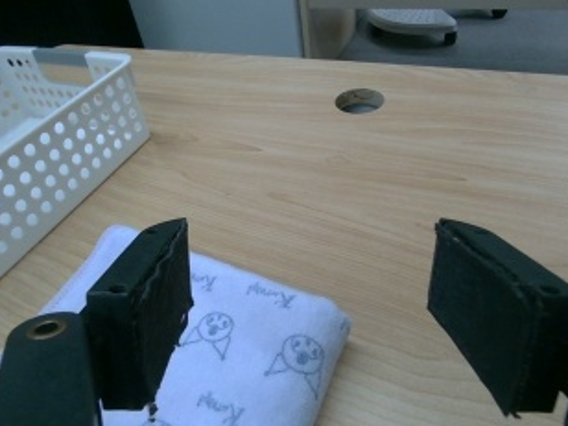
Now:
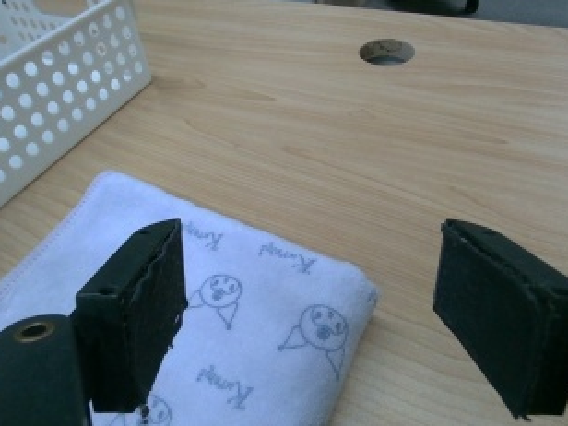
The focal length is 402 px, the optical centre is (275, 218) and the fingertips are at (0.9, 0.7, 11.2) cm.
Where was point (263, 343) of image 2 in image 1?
[252, 370]
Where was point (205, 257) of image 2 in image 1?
[202, 298]
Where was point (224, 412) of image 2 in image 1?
out of view
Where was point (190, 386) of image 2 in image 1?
[192, 411]
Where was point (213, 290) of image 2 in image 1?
[208, 326]
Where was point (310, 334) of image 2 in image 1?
[291, 360]
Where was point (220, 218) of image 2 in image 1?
[213, 262]
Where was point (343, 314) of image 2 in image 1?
[319, 341]
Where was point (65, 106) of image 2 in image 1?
[74, 166]
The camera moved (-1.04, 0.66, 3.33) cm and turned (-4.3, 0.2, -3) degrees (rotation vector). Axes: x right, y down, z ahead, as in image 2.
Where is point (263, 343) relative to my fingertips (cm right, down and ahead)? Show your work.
In image 1: (252, 370)
Lens distortion: small
Without the rotation = (252, 370) rotated by (4.3, -0.2, 3) degrees = (244, 335)
Disparity in x = 244 - 263 = -19 px
Pixels from centre = 244 - 275 = -31 px
Depth = (focal length · move right - pixels from centre · move ahead) / disparity = (402 · (-1.04) - (-31) · 3.33) / (-19) = (-418.08 - (-103.23)) / (-19) = -314.85 / (-19) = 16.6 cm
Right of the camera = (x - centre x) · depth / focal length = (263 - 275) · 16.6 / 402 = -0.5 cm
Down from the camera = (y - centre y) · depth / focal length = (343 - 218) · 16.6 / 402 = 5.2 cm
Offset = (right, down, depth) - fingertips = (-0.5, 5.2, 16.6) - (0.9, 0.7, 11.2) = (-1.4, 4.5, 5.4) cm
Between the fingers? no
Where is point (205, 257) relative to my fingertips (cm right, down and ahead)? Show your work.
In image 1: (202, 298)
Lens distortion: small
Without the rotation = (202, 298) rotated by (4.3, -0.2, 3) degrees = (198, 263)
Disparity in x = 198 - 205 = -7 px, too small to triangulate
Depth by eye ≈ 19.7 cm
Right of the camera = (x - centre x) · depth / focal length = (205 - 275) · 19.7 / 402 = -3.4 cm
Down from the camera = (y - centre y) · depth / focal length = (257 - 218) · 19.7 / 402 = 1.9 cm
Offset = (right, down, depth) - fingertips = (-3.4, 1.9, 19.7) - (0.9, 0.7, 11.2) = (-4.3, 1.2, 8.5) cm
Between the fingers? no
